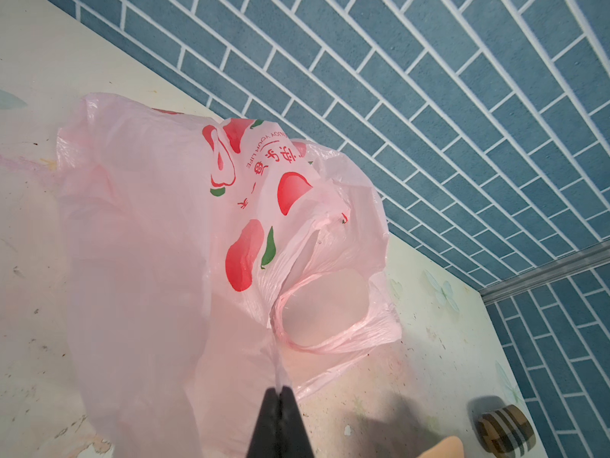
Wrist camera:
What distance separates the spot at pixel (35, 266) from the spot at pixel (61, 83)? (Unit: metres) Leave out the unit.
0.24
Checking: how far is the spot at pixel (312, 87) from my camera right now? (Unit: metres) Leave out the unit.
0.45
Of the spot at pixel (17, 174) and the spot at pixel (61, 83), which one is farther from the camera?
spot at pixel (61, 83)
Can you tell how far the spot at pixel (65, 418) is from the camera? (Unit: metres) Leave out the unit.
0.15
